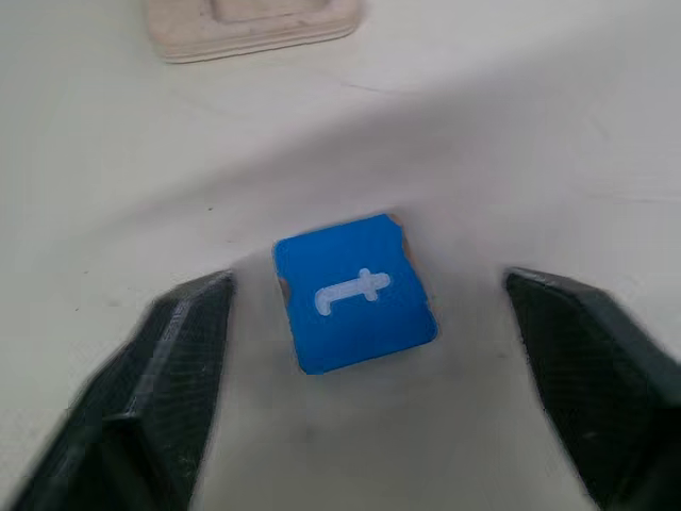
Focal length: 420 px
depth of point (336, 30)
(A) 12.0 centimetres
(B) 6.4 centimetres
A
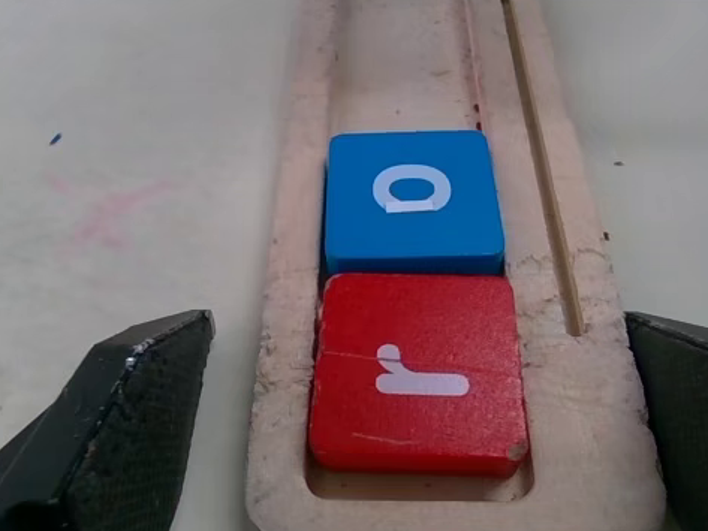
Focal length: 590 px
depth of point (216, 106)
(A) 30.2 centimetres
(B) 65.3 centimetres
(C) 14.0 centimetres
C
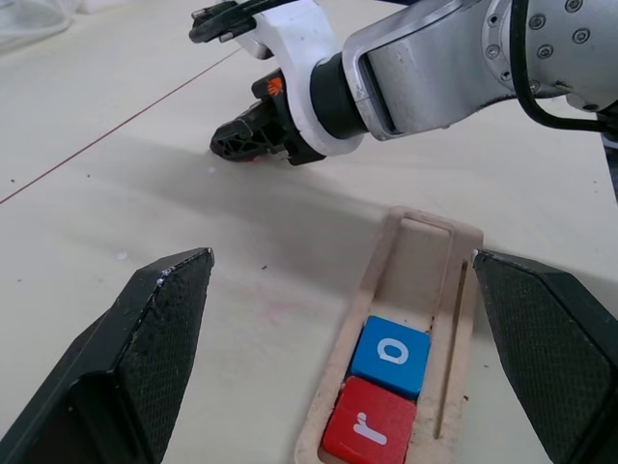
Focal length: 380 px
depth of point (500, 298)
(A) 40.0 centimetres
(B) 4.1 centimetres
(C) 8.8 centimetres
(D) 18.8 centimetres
C
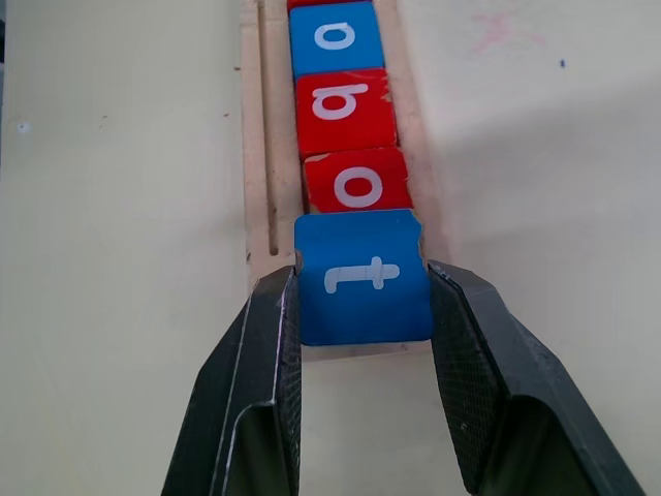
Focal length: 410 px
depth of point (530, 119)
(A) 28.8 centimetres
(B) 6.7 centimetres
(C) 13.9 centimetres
C
